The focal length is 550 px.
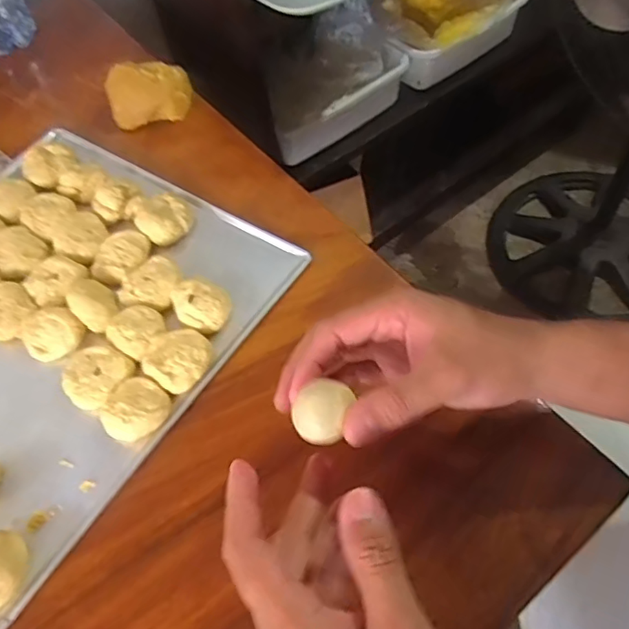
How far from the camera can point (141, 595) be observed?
0.356 meters

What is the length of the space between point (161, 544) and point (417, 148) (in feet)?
4.496

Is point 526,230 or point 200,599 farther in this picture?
point 526,230

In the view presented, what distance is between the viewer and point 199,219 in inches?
20.56

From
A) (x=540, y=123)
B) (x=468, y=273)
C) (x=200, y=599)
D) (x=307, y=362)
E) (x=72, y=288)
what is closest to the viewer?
(x=307, y=362)

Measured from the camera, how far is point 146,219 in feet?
1.618

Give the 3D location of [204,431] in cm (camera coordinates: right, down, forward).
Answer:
(-8.0, 8.6, 41.0)

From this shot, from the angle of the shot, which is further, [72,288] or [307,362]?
[72,288]

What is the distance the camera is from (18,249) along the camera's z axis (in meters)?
0.493

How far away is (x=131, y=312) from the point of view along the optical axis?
1.456 ft

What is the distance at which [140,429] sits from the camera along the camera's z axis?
398 millimetres

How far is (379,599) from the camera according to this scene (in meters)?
0.221

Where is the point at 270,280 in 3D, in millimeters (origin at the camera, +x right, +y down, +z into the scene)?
(-37, -29, 479)

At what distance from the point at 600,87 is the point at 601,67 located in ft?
0.206

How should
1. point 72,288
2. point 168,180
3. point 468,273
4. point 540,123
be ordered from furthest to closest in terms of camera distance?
point 540,123
point 468,273
point 168,180
point 72,288

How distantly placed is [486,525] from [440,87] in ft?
3.030

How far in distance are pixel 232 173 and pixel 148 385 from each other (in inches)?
9.60

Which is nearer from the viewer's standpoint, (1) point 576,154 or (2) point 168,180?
(2) point 168,180

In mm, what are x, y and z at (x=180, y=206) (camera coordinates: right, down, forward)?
(-121, -98, 509)

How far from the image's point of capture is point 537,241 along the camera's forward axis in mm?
1365

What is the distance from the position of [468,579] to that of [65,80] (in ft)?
2.246

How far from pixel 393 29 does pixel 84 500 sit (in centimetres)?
92.7

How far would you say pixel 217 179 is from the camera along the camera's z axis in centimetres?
55.4
